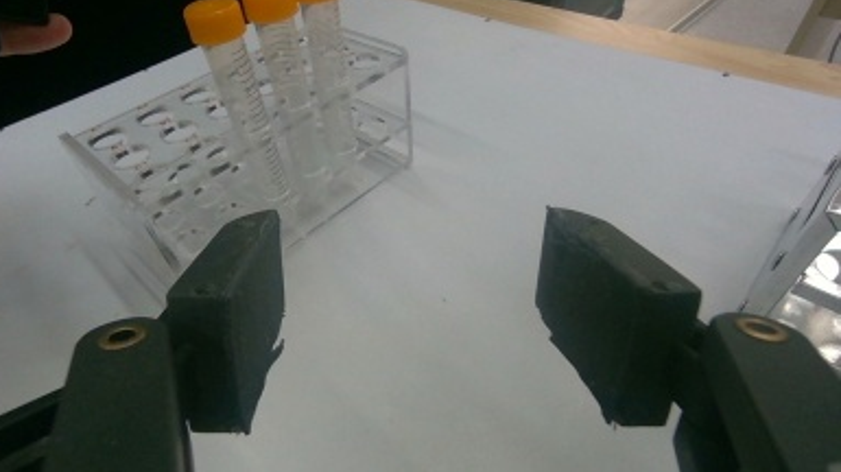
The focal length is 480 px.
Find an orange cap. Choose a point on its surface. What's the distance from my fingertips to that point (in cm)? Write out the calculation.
Where the fingertips would meet: pixel (415, 276), depth ≈ 11.2 cm
Orange cap: pixel (215, 22), depth ≈ 17.1 cm
Forward = object depth - fingertip depth = 17.1 - 11.2 = 5.9 cm
Right of the fingertips ≈ -6.8 cm
Down from the fingertips ≈ -8.8 cm
Straight-line distance = sqrt(forward^2 + right^2 + down^2) = sqrt(5.9^2 + (-6.8)^2 + (-8.8)^2) = 12.6 cm
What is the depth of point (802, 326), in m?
0.170
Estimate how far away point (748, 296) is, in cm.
20.6
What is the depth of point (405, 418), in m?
0.184
